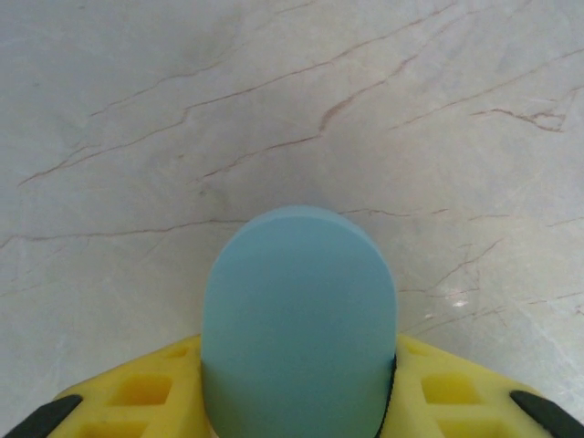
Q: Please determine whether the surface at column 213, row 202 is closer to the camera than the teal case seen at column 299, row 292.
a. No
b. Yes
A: a
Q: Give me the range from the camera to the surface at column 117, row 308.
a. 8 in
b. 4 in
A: b
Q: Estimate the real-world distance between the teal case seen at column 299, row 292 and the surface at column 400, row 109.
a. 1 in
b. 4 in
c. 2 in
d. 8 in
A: c
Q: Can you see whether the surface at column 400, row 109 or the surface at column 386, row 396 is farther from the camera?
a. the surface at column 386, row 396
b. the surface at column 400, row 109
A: b
